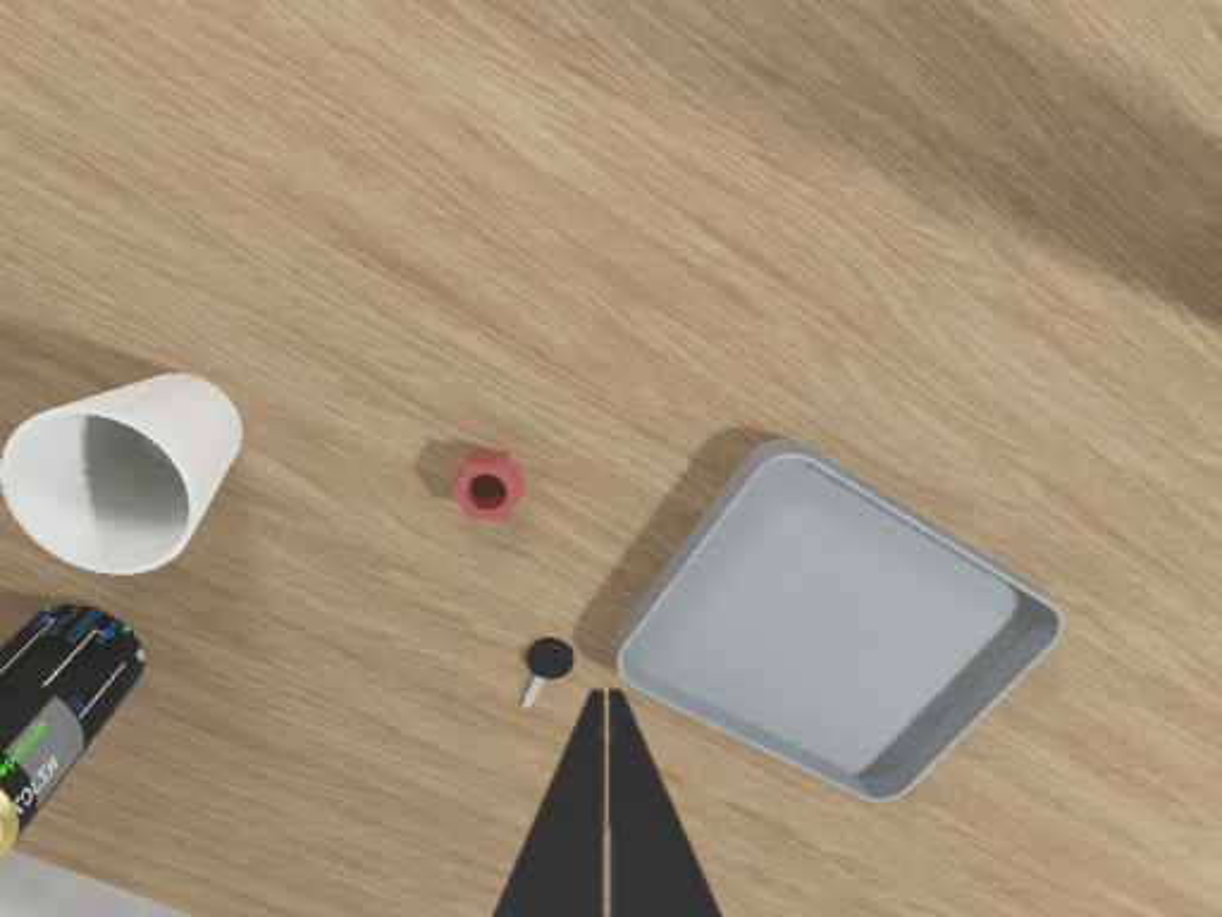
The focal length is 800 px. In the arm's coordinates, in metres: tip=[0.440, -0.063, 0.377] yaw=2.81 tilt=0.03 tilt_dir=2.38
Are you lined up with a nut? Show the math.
Nut: pixel (483, 502)
Spot straight below the gripper: (588, 312)
Error right in the image: about -0.057 m
Error up in the image: about -0.099 m
Image right, in the arm's axes = (cos(yaw), sin(yaw)) = (cos(2.81), sin(2.81)) = (-0.946, 0.326)
Image up, in the arm's axes = (-sin(yaw), cos(yaw)) = (-0.326, -0.946)
Move = error right * image right + error up * image up = -0.057 * (-0.946, 0.326) + (-0.099) * (-0.326, -0.946) = (0.086, 0.075) m
New position = tip + move = (0.440, -0.063) + (0.086, 0.075) = (0.526, 0.012) m
Length of the move = sqrt(0.086^2 + 0.075^2) = 0.114 m
Lined up (within 0.02 m)? 0.114 >= 0.02, so no
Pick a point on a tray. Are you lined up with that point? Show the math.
Tray: pixel (834, 626)
Spot straight below the gripper: (588, 312)
Error right in the image: about 0.142 m
Error up in the image: about -0.188 m
Image right, in the arm's axes = (cos(yaw), sin(yaw)) = (cos(2.81), sin(2.81)) = (-0.946, 0.326)
Image up, in the arm's axes = (-sin(yaw), cos(yaw)) = (-0.326, -0.946)
Move = error right * image right + error up * image up = 0.142 * (-0.946, 0.326) + (-0.188) * (-0.326, -0.946) = (-0.073, 0.224) m
New position = tip + move = (0.440, -0.063) + (-0.073, 0.224) = (0.367, 0.161) m
Length of the move = sqrt((-0.073)^2 + 0.224^2) = 0.236 m
Lined up (within 0.02 m)? 0.236 >= 0.02, so no
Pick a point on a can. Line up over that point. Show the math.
Can: pixel (58, 700)
Spot straight below the gripper: (588, 312)
Error right in the image: about -0.263 m
Error up in the image: about -0.174 m
Image right, in the arm's axes = (cos(yaw), sin(yaw)) = (cos(2.81), sin(2.81)) = (-0.946, 0.326)
Image up, in the arm's axes = (-sin(yaw), cos(yaw)) = (-0.326, -0.946)
Move = error right * image right + error up * image up = -0.263 * (-0.946, 0.326) + (-0.174) * (-0.326, -0.946) = (0.306, 0.079) m
New position = tip + move = (0.440, -0.063) + (0.306, 0.079) = (0.746, 0.016) m
Length of the move = sqrt(0.306^2 + 0.079^2) = 0.316 m
Lined up to begin with (within 0.02 m)? 0.316 >= 0.02, so no
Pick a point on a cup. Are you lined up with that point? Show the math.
Cup: pixel (118, 474)
Spot straight below the gripper: (588, 312)
Error right in the image: about -0.230 m
Error up in the image: about -0.071 m
Image right, in the arm's axes = (cos(yaw), sin(yaw)) = (cos(2.81), sin(2.81)) = (-0.946, 0.326)
Image up, in the arm's axes = (-sin(yaw), cos(yaw)) = (-0.326, -0.946)
Move = error right * image right + error up * image up = -0.230 * (-0.946, 0.326) + (-0.071) * (-0.326, -0.946) = (0.241, -0.008) m
New position = tip + move = (0.440, -0.063) + (0.241, -0.008) = (0.681, -0.071) m
Length of the move = sqrt(0.241^2 + (-0.008)^2) = 0.241 m
Lined up (within 0.02 m)? 0.241 >= 0.02, so no
